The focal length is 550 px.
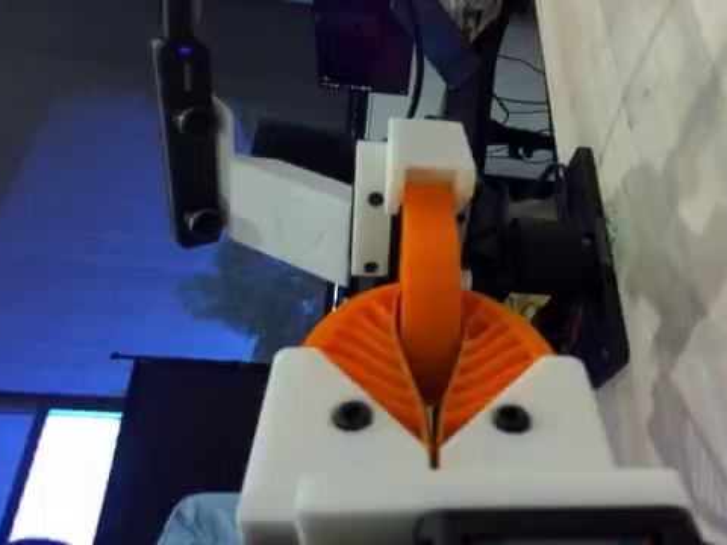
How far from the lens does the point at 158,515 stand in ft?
5.63

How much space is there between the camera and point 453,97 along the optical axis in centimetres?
105.2

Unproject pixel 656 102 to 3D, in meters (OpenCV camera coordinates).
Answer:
(0.198, -0.116, 0.356)

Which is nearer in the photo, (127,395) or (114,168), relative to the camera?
(127,395)

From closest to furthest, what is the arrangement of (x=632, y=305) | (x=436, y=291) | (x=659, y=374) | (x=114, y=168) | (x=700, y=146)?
(x=436, y=291)
(x=700, y=146)
(x=659, y=374)
(x=632, y=305)
(x=114, y=168)

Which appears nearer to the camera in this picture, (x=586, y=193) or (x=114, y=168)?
(x=586, y=193)

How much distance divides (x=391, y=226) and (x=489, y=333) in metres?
0.14

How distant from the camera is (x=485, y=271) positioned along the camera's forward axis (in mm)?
397

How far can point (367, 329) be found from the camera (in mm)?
151

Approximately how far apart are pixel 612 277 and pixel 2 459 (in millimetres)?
2608

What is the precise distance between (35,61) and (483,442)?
355.7 centimetres

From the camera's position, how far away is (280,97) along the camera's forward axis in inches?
117.73

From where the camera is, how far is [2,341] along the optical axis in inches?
98.26

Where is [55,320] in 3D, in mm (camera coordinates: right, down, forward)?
(-1319, 205, 2535)

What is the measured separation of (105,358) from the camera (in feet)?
8.15

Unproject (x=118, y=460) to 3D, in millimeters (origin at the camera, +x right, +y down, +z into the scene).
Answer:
(-744, 578, 1790)

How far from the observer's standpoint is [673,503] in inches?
3.43

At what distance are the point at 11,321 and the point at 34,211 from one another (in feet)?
1.73

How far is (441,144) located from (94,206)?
283.1cm

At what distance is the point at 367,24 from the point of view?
195.5 cm

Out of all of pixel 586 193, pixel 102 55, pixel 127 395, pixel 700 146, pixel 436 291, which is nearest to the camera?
pixel 436 291

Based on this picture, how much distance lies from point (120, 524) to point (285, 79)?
2.24 meters
